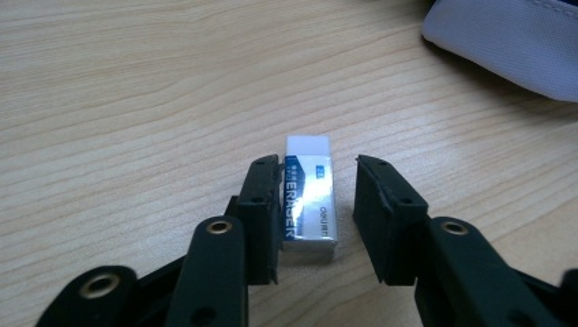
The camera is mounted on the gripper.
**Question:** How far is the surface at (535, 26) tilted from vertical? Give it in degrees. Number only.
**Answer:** 13

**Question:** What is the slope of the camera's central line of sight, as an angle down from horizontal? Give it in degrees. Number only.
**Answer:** 58

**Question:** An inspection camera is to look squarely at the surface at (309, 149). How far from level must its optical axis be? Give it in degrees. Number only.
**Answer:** 86

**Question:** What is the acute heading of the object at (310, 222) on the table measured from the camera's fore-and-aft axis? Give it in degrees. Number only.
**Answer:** 2

